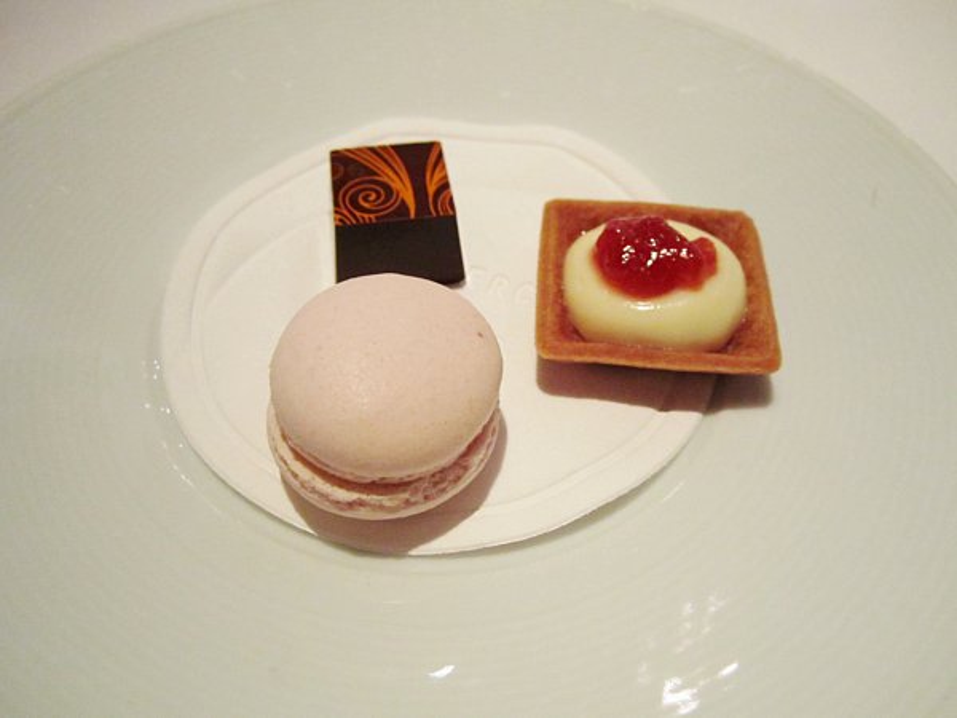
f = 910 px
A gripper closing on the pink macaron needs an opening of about 4 centimetres.
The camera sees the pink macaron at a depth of 13 centimetres.
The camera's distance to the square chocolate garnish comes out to 18 centimetres.
